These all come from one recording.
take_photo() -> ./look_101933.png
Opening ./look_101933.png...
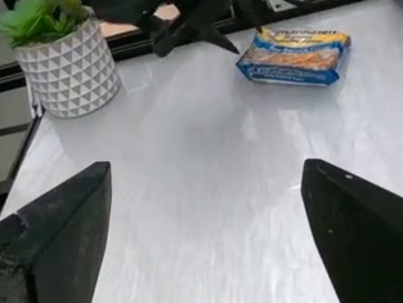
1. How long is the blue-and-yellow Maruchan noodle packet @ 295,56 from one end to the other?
About 5.0 inches
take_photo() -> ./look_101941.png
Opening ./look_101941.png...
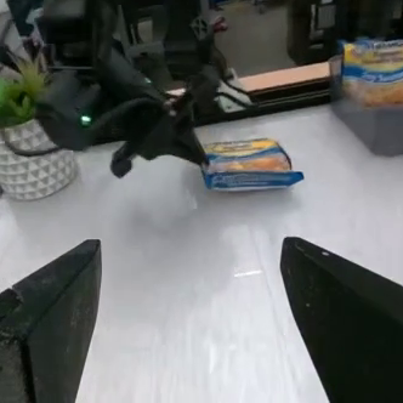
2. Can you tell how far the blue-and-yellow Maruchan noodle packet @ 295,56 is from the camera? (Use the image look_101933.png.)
About 20.9 inches
